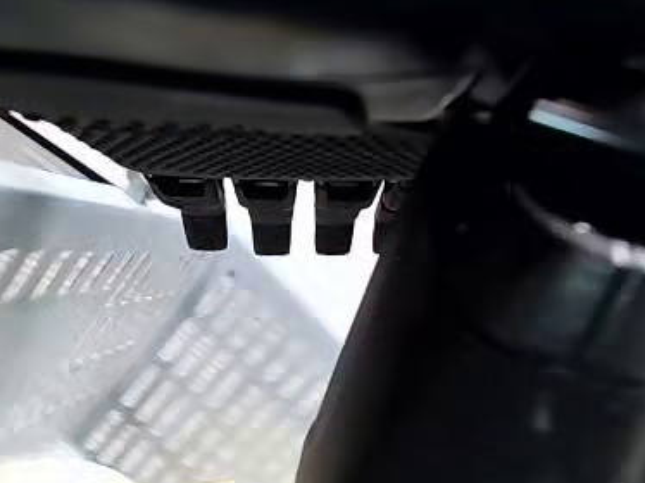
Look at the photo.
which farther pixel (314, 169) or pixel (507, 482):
Pixel (314, 169).
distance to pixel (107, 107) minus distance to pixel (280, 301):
-265 mm.
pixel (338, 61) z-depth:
56 mm.
